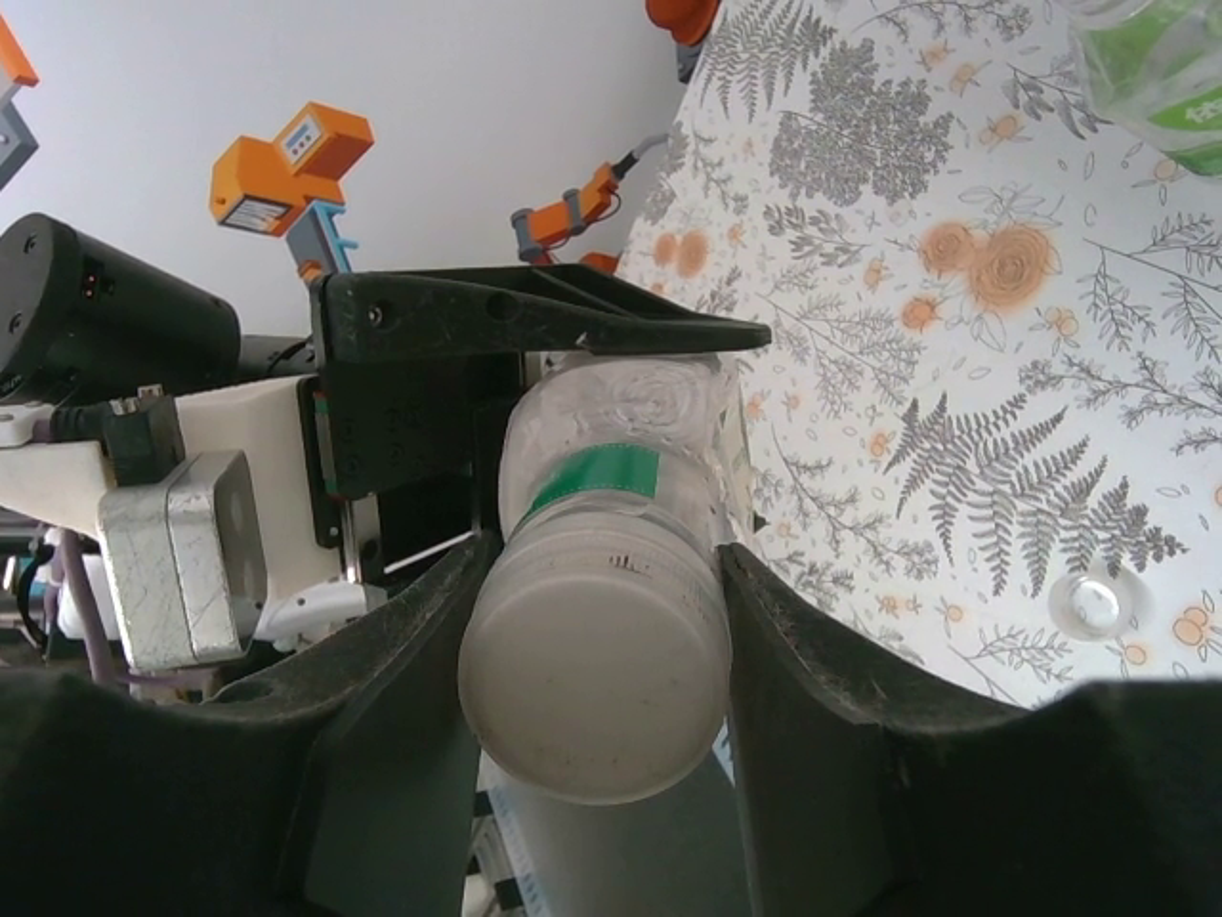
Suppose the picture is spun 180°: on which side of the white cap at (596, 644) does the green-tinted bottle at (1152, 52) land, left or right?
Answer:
left
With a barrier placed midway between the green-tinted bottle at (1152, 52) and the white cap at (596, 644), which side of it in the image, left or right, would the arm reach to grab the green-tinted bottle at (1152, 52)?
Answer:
right
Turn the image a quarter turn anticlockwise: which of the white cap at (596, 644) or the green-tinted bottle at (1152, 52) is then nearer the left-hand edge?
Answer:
the green-tinted bottle
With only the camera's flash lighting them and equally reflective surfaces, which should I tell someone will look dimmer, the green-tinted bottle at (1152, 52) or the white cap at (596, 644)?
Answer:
the green-tinted bottle
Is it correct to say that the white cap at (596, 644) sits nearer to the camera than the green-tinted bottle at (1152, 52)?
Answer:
yes
